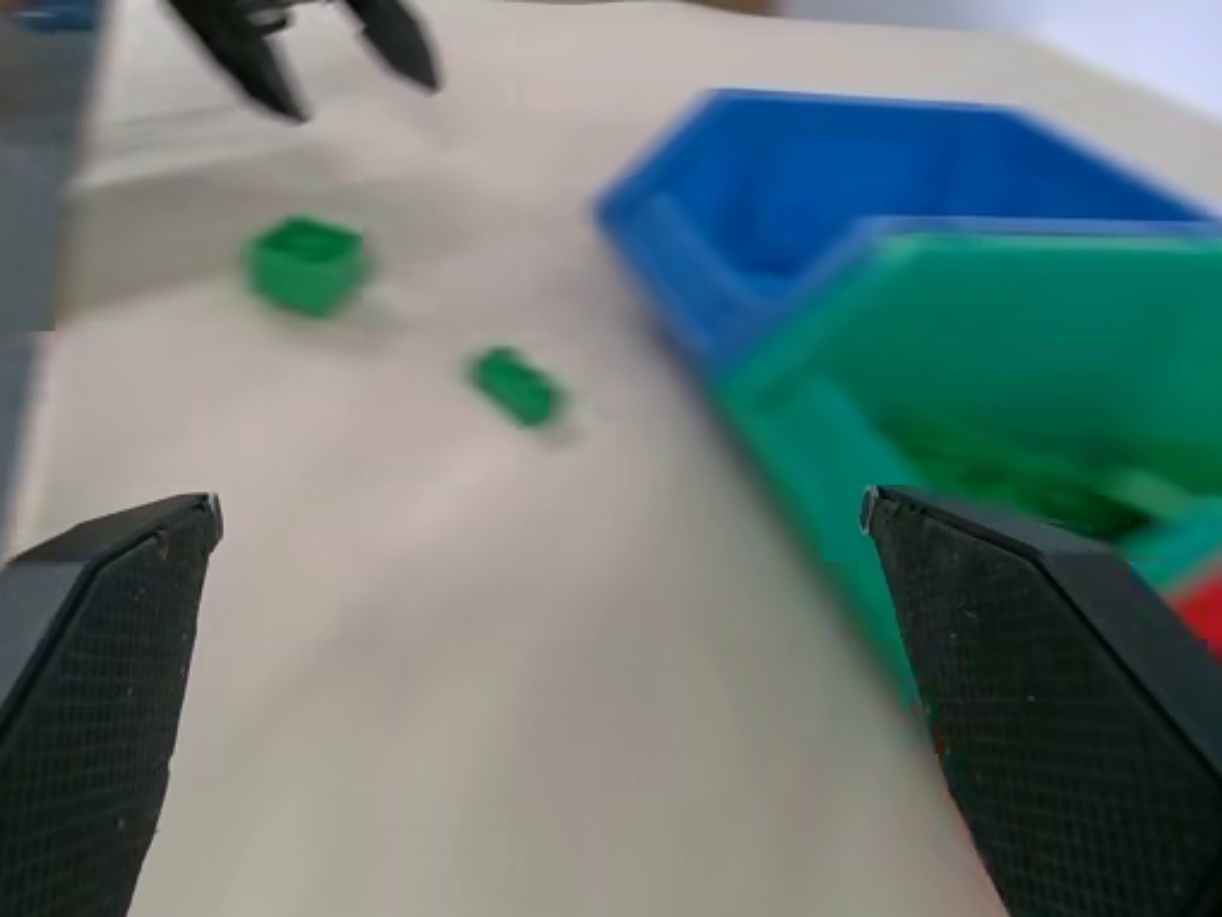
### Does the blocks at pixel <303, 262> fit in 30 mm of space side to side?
no

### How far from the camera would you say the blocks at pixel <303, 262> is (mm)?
325 mm

